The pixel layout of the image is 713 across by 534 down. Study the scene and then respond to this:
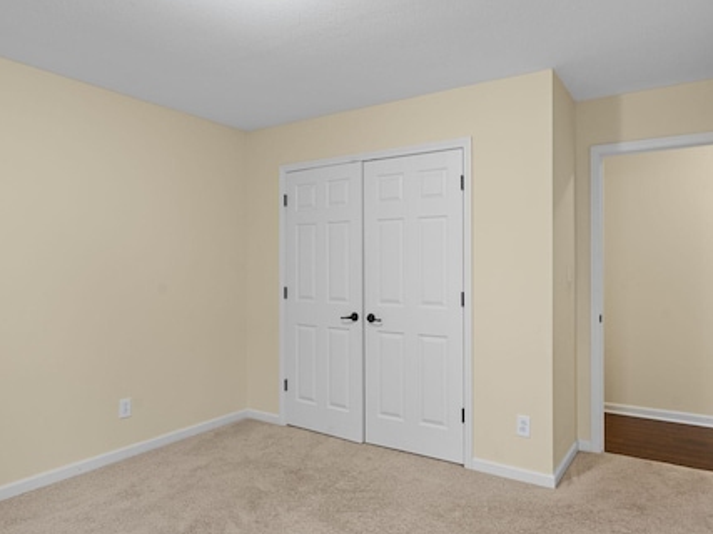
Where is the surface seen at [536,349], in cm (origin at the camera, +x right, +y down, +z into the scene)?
(108, 50, 306)

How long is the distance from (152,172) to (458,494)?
295cm

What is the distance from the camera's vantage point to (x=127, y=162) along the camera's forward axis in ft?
11.8

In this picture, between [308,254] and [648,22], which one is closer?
[648,22]

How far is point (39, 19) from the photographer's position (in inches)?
97.7

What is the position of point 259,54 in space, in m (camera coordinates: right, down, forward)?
(-0.53, -1.17, 2.87)

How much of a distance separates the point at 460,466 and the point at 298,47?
2.70 metres

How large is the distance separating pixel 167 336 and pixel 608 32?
3376 mm

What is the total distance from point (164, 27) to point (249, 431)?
290 centimetres

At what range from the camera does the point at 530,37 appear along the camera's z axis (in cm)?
261

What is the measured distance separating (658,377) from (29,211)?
4856mm

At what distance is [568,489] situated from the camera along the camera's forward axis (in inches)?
116

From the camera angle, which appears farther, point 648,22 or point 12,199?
point 12,199

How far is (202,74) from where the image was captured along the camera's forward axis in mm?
3174

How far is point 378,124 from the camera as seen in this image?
12.2ft

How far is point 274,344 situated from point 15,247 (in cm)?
198

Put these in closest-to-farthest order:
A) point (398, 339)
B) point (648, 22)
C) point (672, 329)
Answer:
point (648, 22) < point (398, 339) < point (672, 329)

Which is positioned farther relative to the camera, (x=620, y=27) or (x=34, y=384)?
(x=34, y=384)

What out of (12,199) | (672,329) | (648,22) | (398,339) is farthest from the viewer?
(672,329)

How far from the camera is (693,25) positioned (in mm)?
2450

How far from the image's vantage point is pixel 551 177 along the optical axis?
3.02 metres

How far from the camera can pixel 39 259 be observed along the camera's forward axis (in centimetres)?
311

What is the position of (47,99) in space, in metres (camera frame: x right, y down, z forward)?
(-1.83, -1.00, 3.15)
